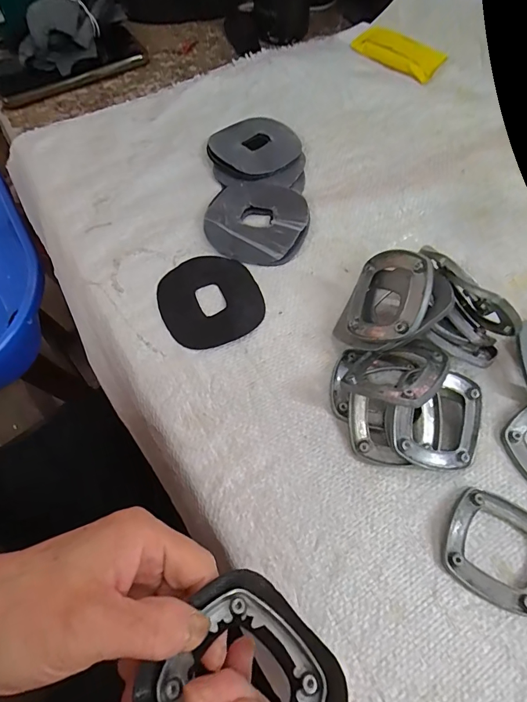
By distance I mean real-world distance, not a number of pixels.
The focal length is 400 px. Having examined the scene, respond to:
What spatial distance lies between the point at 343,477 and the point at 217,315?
146 millimetres

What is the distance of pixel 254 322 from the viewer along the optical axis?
0.299m

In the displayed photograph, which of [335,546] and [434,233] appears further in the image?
[434,233]

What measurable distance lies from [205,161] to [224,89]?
0.412 feet

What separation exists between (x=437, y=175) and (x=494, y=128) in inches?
4.39

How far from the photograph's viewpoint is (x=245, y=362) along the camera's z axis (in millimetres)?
285

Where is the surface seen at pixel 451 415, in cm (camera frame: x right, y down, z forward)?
(12.5, 4.3, 26.3)

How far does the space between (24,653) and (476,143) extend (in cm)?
49.4

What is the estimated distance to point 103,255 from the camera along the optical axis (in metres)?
0.323

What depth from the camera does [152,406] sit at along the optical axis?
0.898ft

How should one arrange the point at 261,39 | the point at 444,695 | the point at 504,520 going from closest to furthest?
the point at 444,695 → the point at 504,520 → the point at 261,39

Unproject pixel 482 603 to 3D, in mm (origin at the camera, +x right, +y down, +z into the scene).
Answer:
(123, 142, 222)

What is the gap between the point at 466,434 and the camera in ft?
0.819

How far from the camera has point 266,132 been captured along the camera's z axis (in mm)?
387

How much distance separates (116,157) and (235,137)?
0.378 feet

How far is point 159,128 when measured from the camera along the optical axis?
1.334ft

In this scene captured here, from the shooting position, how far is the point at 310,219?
33.7 centimetres

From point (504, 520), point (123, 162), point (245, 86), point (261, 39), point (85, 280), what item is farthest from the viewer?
point (261, 39)

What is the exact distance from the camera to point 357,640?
21.4 cm

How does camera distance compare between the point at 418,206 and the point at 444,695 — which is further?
the point at 418,206

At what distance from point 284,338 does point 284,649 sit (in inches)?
7.37

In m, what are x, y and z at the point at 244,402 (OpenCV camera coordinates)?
(-0.013, 0.035, 0.272)

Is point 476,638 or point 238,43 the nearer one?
point 476,638
